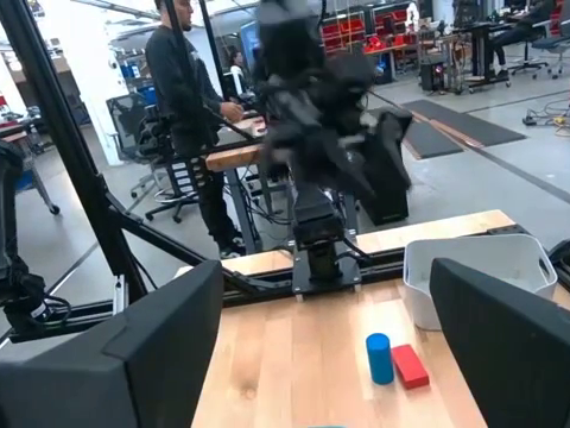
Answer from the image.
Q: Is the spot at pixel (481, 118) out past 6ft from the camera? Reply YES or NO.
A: YES
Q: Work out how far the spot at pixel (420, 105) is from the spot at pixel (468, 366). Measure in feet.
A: 18.1ft
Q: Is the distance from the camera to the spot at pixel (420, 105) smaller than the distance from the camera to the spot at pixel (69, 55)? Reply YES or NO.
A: NO
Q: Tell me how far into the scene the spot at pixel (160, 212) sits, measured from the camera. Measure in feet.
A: 11.4ft
